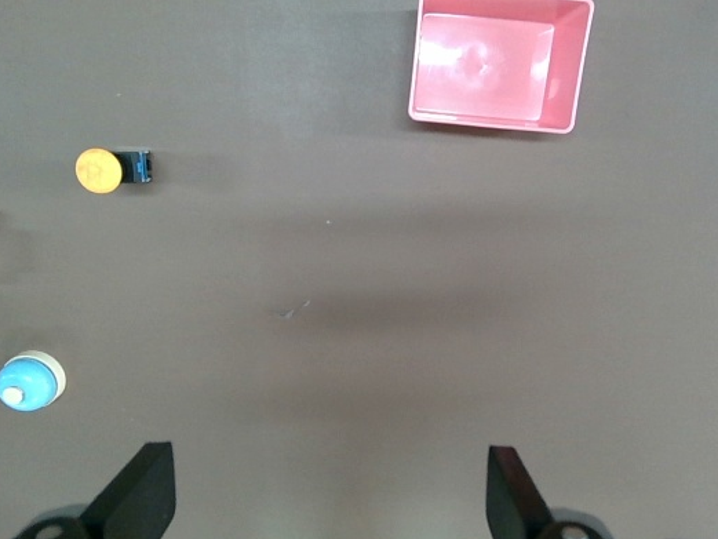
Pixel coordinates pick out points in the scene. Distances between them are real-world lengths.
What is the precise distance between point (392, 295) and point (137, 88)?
326mm

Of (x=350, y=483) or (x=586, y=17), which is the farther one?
(x=350, y=483)

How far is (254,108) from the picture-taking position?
1.709ft

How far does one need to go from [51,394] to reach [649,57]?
706 millimetres

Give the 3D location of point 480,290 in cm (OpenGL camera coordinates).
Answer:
(12.9, -2.2, -56.6)

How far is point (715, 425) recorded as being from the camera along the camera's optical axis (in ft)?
1.985

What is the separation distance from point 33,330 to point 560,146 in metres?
0.590

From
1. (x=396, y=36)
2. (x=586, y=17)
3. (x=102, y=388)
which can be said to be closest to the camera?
(x=586, y=17)

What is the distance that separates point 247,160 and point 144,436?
0.341m

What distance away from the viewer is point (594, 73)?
0.507 m

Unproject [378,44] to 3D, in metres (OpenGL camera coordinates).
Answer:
(0.019, 0.214, -0.504)

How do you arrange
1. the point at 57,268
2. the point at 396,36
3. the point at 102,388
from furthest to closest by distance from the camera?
the point at 102,388 > the point at 57,268 > the point at 396,36

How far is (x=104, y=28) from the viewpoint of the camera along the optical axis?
50.4 cm

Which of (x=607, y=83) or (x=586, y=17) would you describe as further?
(x=607, y=83)

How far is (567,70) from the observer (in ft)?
1.535

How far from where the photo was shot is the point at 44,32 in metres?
0.505

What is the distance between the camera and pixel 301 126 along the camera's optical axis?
0.525 metres

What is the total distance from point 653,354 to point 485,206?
258mm

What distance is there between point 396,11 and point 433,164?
14.7 centimetres

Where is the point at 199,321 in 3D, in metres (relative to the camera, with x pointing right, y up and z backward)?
(-0.172, -0.056, -0.581)

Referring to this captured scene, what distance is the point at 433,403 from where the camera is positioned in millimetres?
603

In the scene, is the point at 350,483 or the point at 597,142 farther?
the point at 350,483

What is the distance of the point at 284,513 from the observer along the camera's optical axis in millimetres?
644
